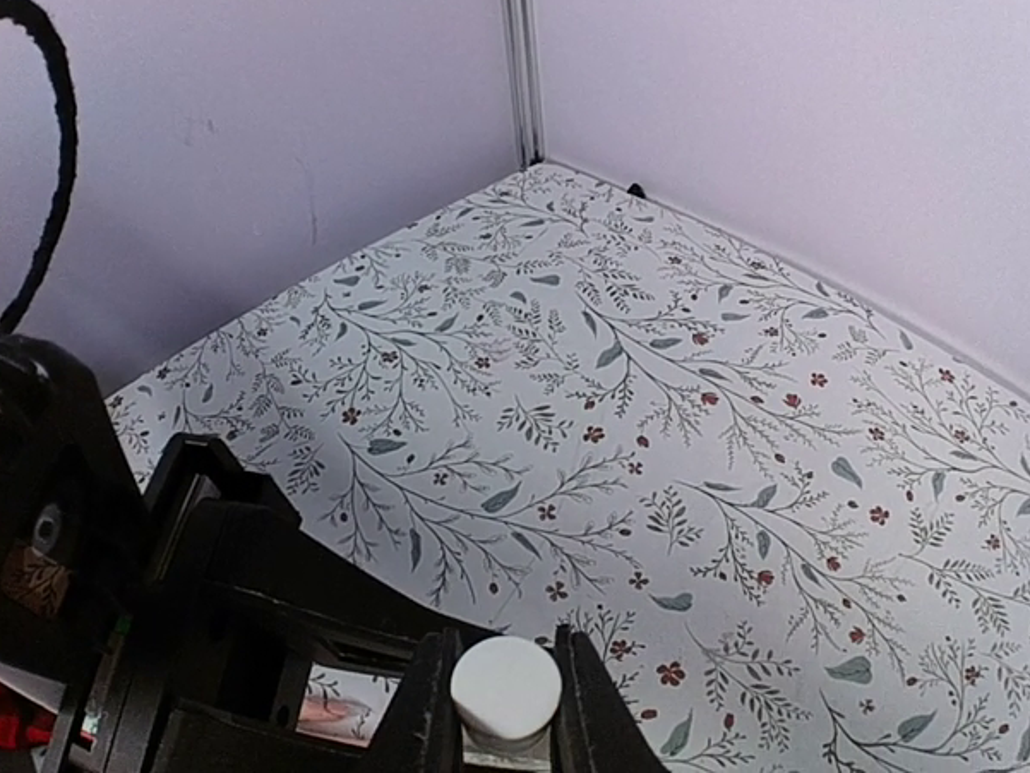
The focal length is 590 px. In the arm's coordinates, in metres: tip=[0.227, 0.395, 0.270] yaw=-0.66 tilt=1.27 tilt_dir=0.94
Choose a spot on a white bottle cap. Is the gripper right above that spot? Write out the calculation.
White bottle cap: at (504, 686)
Going straight down, the gripper lands: below the picture
Error right in the picture ≈ 0.002 m
Error up in the picture ≈ -0.010 m (as if seen from straight overhead; perspective puts the point's pixel above the landing spot)
Picture right, in the arm's axes = (cos(yaw), sin(yaw)) = (cos(-0.66), sin(-0.66)) = (0.790, -0.613)
Picture up, in the arm's axes = (-sin(yaw), cos(yaw)) = (0.613, 0.790)
Move = error right × picture right + error up × picture up = 0.002 × (0.790, -0.613) + (-0.010) × (0.613, 0.790) = (-0.005, -0.009) m
Goal = tip + move = (0.227, 0.395) + (-0.005, -0.009) = (0.222, 0.386) m
Length of the move = √((-0.005)² + (-0.009)²) = 0.010 m
Lined up (within 0.02 m)? 0.010 < 0.02, so yes
